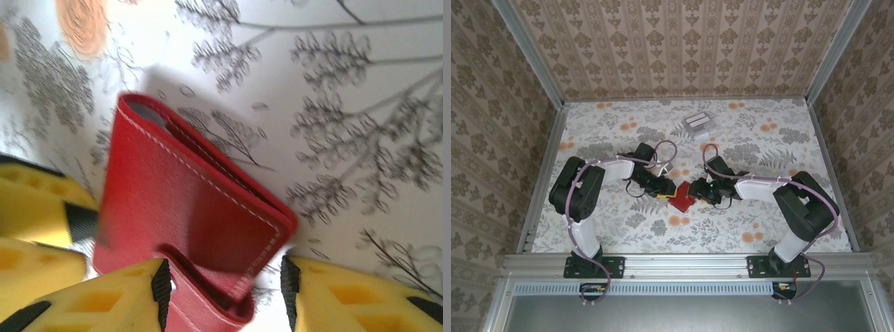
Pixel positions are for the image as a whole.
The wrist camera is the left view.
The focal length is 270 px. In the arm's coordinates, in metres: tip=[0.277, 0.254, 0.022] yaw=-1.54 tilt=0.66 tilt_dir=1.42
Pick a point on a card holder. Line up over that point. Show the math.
Card holder: pixel (187, 214)
Where the gripper would land: (227, 268)
Gap right in the picture: about -0.013 m
Gap up in the picture: about 0.018 m
Picture right, in the arm's axes = (cos(yaw), sin(yaw)) = (cos(-1.54), sin(-1.54)) = (0.031, -1.000)
Picture up, in the arm's axes = (-sin(yaw), cos(yaw)) = (1.000, 0.031)
Move = gap right * picture right + gap up * picture up = -0.013 * (0.031, -1.000) + 0.018 * (1.000, 0.031) = (0.018, 0.014) m
New position = tip + move = (0.277, 0.254) + (0.018, 0.014) = (0.295, 0.268) m
Distance to move = sqrt(0.018^2 + 0.014^2) = 0.023 m
Lined up already (within 0.02 m)? 0.023 >= 0.02, so no
